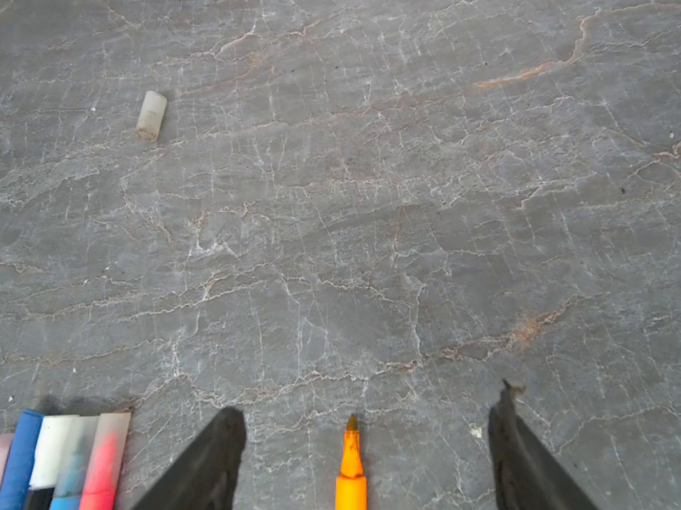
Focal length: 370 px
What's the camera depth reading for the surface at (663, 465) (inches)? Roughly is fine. 7 inches
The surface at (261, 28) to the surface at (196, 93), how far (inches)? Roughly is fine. 3 inches
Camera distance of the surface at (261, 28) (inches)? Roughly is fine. 13 inches
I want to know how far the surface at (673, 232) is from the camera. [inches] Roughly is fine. 8 inches
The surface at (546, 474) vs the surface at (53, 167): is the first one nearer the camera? Yes
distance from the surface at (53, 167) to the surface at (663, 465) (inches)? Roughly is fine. 17 inches
